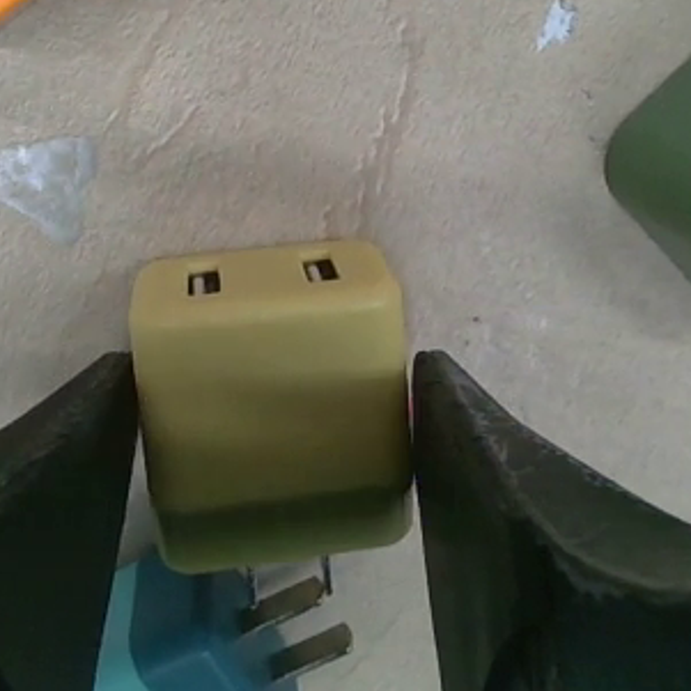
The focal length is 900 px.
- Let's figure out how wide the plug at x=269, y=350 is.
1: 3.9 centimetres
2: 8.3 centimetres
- 1
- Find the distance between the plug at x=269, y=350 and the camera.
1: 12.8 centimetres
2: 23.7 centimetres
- 1
